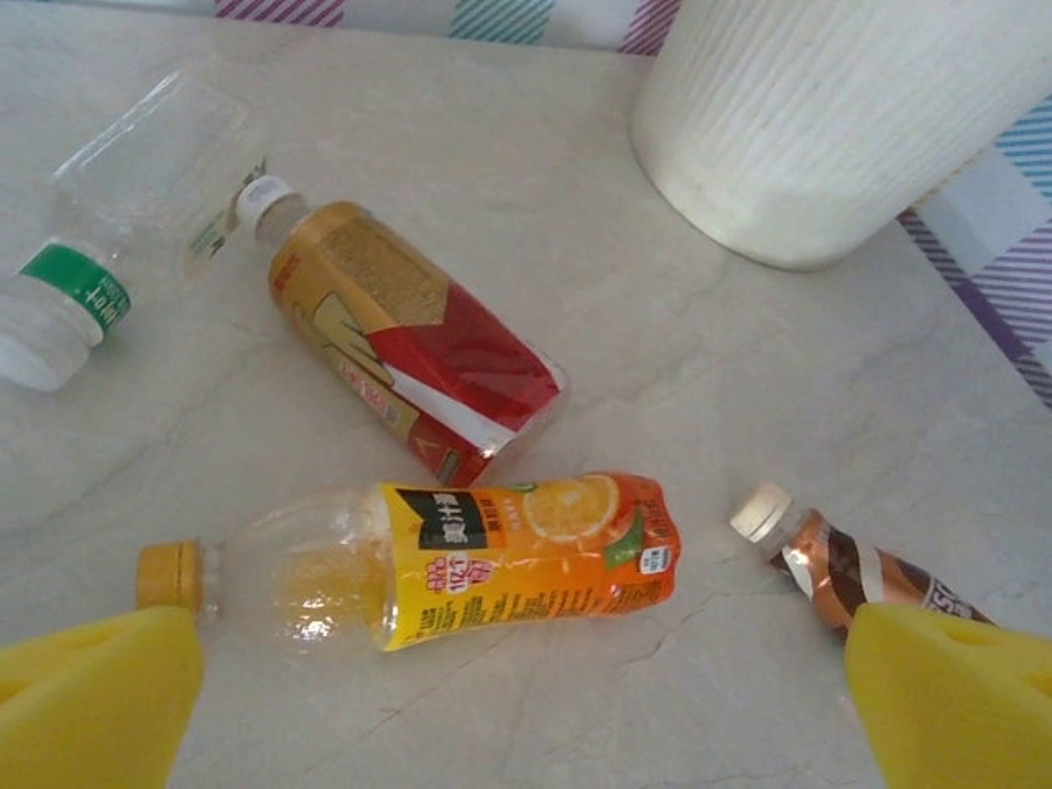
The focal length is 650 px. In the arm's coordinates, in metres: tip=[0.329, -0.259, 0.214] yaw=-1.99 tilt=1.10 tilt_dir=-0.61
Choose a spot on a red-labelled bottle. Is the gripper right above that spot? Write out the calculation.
Red-labelled bottle: at (411, 337)
Where the gripper would land: (341, 768)
Offset right in the picture ≈ -0.004 m
Offset up in the picture ≈ 0.153 m
Picture right, in the arm's axes = (cos(yaw), sin(yaw)) = (cos(-1.99), sin(-1.99)) = (-0.407, -0.913)
Picture up, in the arm's axes = (-sin(yaw), cos(yaw)) = (0.913, -0.407)
Move = offset right * picture right + offset up * picture up = -0.004 * (-0.407, -0.913) + 0.153 * (0.913, -0.407) = (0.141, -0.059) m
Goal = tip + move = (0.329, -0.259) + (0.141, -0.059) = (0.470, -0.318) m
Distance to move = sqrt(0.141^2 + (-0.059)^2) = 0.153 m
Lined up (within 0.02 m)? 0.153 >= 0.02, so no
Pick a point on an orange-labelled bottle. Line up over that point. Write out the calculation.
Orange-labelled bottle: at (493, 559)
Where the gripper would land: (341, 768)
Offset right in the picture ≈ 0.038 m
Offset up in the picture ≈ 0.064 m
Picture right, in the arm's axes = (cos(yaw), sin(yaw)) = (cos(-1.99), sin(-1.99)) = (-0.407, -0.913)
Picture up, in the arm's axes = (-sin(yaw), cos(yaw)) = (0.913, -0.407)
Move = offset right * picture right + offset up * picture up = 0.038 * (-0.407, -0.913) + 0.064 * (0.913, -0.407) = (0.043, -0.061) m
Goal = tip + move = (0.329, -0.259) + (0.043, -0.061) = (0.372, -0.320) m
Distance to move = sqrt(0.043^2 + (-0.061)^2) = 0.075 m
Lined up before the move (within 0.02 m)? 0.075 >= 0.02, so no
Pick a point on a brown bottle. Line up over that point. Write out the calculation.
Brown bottle: at (855, 576)
Where the gripper would land: (341, 768)
Offset right in the picture ≈ 0.228 m
Offset up in the picture ≈ 0.084 m
Picture right, in the arm's axes = (cos(yaw), sin(yaw)) = (cos(-1.99), sin(-1.99)) = (-0.407, -0.913)
Picture up, in the arm's axes = (-sin(yaw), cos(yaw)) = (0.913, -0.407)
Move = offset right * picture right + offset up * picture up = 0.228 * (-0.407, -0.913) + 0.084 * (0.913, -0.407) = (-0.016, -0.242) m
Goal = tip + move = (0.329, -0.259) + (-0.016, -0.242) = (0.313, -0.501) m
Distance to move = sqrt((-0.016)^2 + (-0.242)^2) = 0.243 m
Lined up before the move (within 0.02 m)? 0.243 >= 0.02, so no
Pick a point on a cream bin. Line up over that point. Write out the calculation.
Cream bin: at (822, 115)
Where the gripper would land: (341, 768)
Offset right in the picture ≈ 0.216 m
Offset up in the picture ≈ 0.338 m
Picture right, in the arm's axes = (cos(yaw), sin(yaw)) = (cos(-1.99), sin(-1.99)) = (-0.407, -0.913)
Picture up, in the arm's axes = (-sin(yaw), cos(yaw)) = (0.913, -0.407)
Move = offset right * picture right + offset up * picture up = 0.216 * (-0.407, -0.913) + 0.338 * (0.913, -0.407) = (0.221, -0.335) m
Goal = tip + move = (0.329, -0.259) + (0.221, -0.335) = (0.550, -0.594) m
Distance to move = sqrt(0.221^2 + (-0.335)^2) = 0.401 m
Lined up before the move (within 0.02 m)? 0.401 >= 0.02, so no
